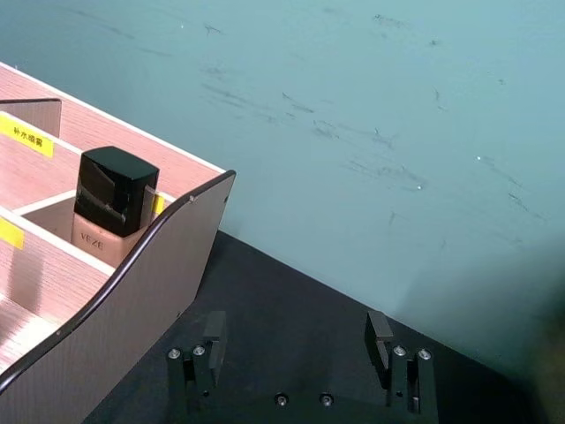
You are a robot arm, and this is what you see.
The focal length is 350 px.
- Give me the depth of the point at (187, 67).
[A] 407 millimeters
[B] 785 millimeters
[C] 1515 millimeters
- A
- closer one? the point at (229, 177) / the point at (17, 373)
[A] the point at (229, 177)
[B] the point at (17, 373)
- B
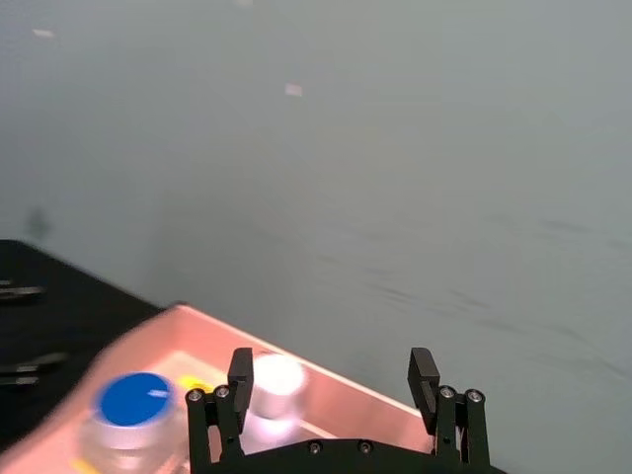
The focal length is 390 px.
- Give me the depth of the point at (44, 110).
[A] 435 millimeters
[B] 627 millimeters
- B
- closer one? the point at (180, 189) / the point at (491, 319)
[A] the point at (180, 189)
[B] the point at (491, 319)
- B
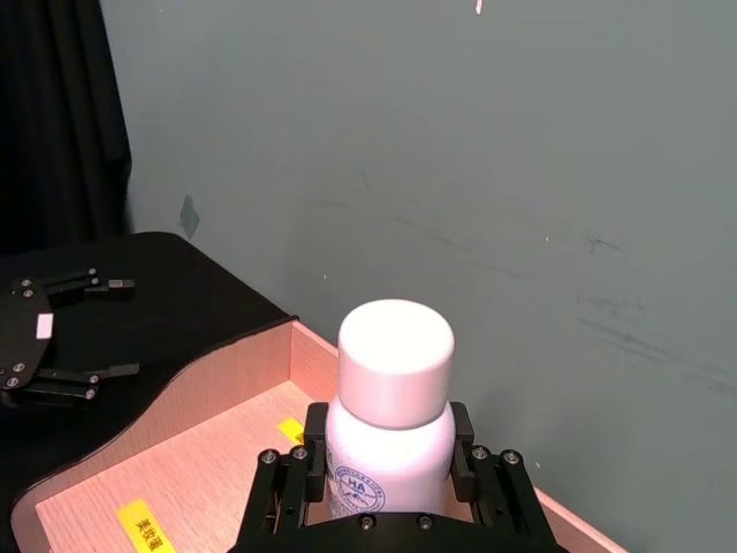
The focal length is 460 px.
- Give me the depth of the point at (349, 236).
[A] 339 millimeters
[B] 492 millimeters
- B
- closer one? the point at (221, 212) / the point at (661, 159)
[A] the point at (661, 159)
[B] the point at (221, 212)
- A
